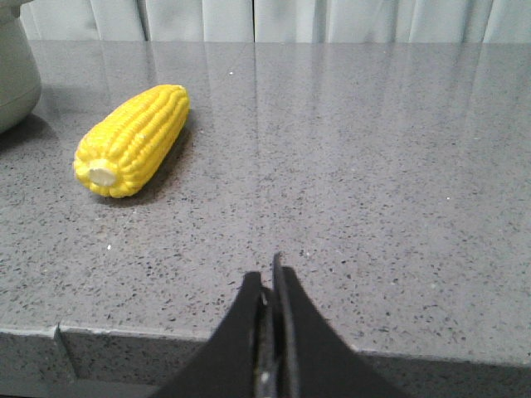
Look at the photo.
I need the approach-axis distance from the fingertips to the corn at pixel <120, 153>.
About 0.154 m.
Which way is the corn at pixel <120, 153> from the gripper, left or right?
Left.
